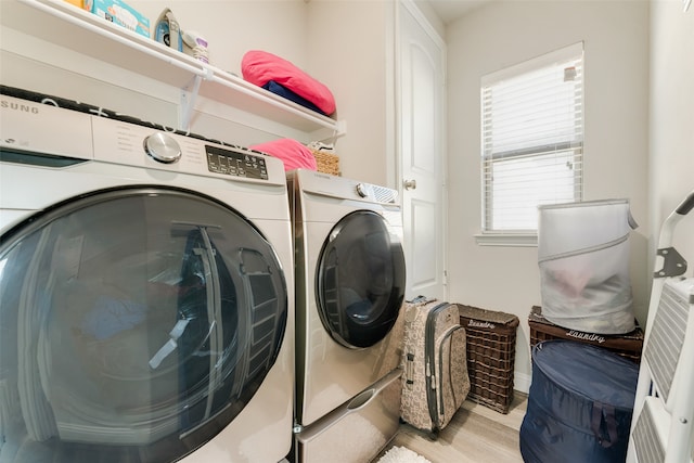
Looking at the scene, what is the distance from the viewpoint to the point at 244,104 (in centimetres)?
138

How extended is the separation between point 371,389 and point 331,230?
2.23 ft

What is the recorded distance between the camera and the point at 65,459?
1.42ft

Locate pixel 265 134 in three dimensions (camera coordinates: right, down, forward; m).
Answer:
(-0.47, -0.55, 1.54)

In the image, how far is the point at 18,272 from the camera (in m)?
0.39

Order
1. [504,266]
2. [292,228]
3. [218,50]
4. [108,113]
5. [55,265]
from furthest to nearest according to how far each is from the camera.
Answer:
[504,266] → [218,50] → [292,228] → [108,113] → [55,265]

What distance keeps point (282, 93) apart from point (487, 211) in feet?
4.97

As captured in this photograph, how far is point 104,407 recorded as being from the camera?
464 mm

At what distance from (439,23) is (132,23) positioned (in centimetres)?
194

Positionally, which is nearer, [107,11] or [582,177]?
[107,11]

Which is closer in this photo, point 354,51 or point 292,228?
point 292,228

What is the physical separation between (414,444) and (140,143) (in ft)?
4.88

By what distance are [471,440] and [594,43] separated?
218cm

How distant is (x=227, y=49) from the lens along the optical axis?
143cm

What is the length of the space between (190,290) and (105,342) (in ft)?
0.49

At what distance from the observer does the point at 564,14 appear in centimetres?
158

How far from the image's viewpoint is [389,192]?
1166mm

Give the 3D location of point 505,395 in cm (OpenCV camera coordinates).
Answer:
(84, 87, 142)

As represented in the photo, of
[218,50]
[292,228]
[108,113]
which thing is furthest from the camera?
[218,50]

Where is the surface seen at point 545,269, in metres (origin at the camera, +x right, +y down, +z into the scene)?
(0.98, 0.19, 1.32)

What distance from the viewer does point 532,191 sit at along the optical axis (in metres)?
1.72

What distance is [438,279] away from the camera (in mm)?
1910

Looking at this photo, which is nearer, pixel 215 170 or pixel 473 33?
pixel 215 170
